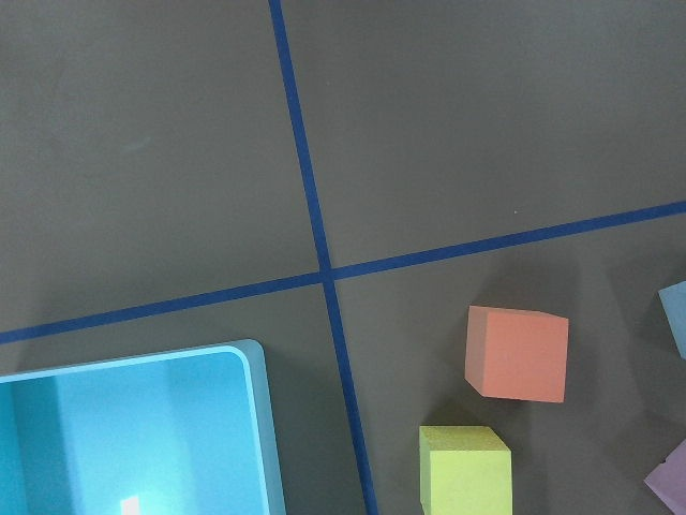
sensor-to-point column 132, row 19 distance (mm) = 489
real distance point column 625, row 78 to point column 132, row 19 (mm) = 486
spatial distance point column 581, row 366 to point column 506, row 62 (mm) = 303
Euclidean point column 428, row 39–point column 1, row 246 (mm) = 466
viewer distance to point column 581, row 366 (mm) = 481
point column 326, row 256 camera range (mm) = 485
